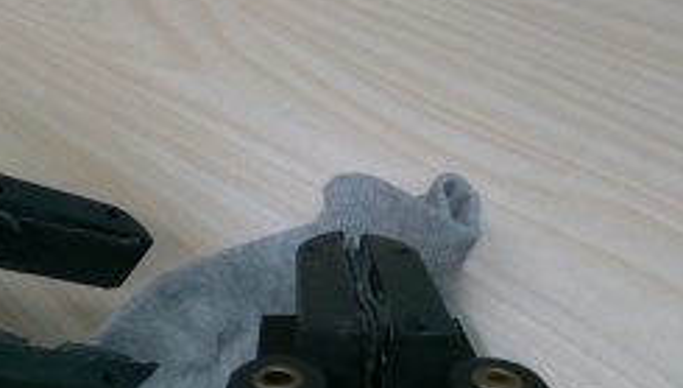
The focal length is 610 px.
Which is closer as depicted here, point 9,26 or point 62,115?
point 62,115

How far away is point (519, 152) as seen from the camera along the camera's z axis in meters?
0.193

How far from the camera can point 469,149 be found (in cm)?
19.5

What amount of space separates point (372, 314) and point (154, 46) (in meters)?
0.180

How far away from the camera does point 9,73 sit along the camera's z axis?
22.9cm

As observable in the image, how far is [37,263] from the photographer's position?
0.142m

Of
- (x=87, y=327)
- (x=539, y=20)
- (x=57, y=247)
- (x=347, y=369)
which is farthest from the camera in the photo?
(x=539, y=20)

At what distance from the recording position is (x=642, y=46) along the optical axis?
8.54 inches

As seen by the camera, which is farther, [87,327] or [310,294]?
[87,327]

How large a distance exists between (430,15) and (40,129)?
14.7 centimetres

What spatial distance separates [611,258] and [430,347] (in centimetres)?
11.6

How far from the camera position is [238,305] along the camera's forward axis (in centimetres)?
15.7

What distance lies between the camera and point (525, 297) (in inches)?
6.51

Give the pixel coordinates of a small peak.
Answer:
(436, 207)

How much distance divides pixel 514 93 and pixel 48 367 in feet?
0.533

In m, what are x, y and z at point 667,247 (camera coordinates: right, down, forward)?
(0.090, 0.015, 0.172)

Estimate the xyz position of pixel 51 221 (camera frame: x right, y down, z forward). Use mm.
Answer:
(-68, 6, 138)

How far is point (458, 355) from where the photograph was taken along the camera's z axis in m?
0.075
